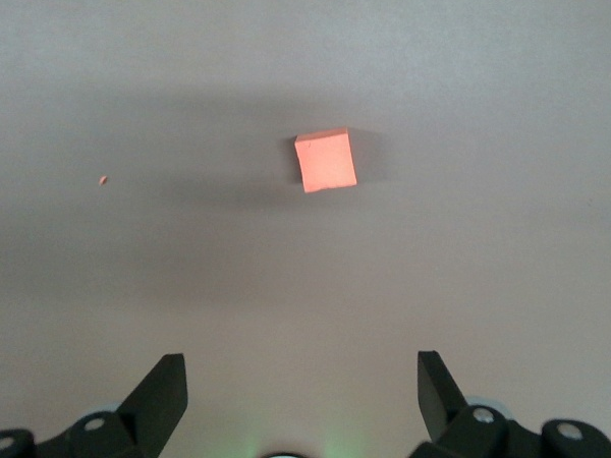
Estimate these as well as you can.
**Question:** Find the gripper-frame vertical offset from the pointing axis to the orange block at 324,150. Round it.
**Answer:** Up 4in

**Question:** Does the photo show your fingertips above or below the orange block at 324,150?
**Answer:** Below

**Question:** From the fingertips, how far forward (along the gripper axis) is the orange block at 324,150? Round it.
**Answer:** Approx. 12in

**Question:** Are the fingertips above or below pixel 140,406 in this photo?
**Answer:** Above

